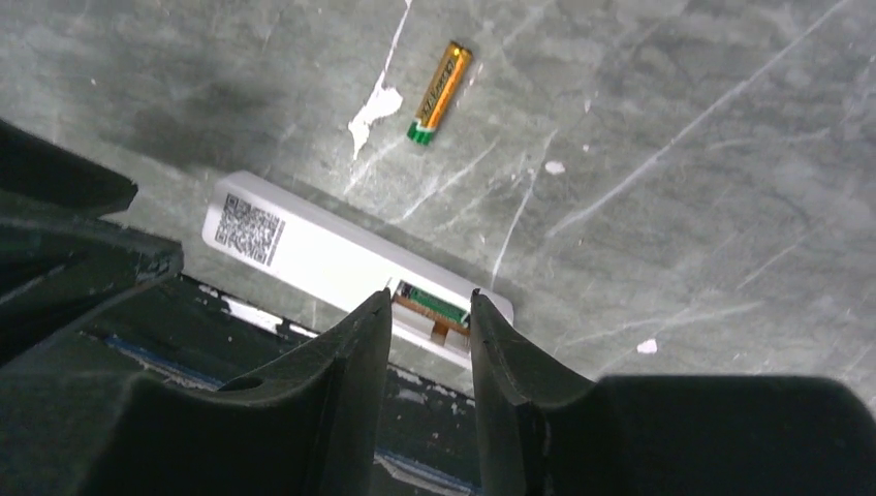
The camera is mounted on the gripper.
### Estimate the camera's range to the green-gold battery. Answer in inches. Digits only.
7.0

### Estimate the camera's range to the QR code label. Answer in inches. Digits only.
7.9

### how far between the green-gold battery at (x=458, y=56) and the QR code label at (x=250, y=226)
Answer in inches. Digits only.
4.6

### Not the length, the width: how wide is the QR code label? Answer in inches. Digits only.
1.1

